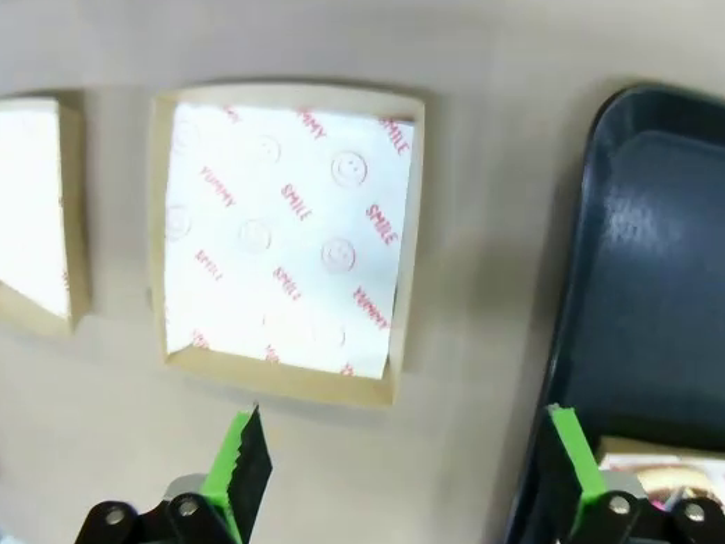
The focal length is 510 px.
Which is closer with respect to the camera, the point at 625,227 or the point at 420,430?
the point at 625,227

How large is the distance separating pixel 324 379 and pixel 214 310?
7.3 centimetres

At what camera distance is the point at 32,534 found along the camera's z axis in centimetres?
42.5

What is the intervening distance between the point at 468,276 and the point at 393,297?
39 mm

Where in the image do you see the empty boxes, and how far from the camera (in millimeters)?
(280,235), 255 millimeters

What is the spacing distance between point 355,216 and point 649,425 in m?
0.195

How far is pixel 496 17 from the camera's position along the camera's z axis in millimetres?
203

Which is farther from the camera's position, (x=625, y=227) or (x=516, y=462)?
(x=516, y=462)

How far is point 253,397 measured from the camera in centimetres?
28.8

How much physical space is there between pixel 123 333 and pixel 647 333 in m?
0.307

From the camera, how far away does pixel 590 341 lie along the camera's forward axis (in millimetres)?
232

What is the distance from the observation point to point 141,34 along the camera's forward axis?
9.52 inches

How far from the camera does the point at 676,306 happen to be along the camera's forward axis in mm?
217

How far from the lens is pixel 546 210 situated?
22.3 cm

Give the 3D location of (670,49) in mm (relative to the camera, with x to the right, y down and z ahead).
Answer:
(140, -105, 187)

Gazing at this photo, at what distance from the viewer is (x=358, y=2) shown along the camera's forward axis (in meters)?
0.215

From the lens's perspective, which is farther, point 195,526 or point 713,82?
point 713,82

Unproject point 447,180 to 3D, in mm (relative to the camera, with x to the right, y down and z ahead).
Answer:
(39, -43, 230)
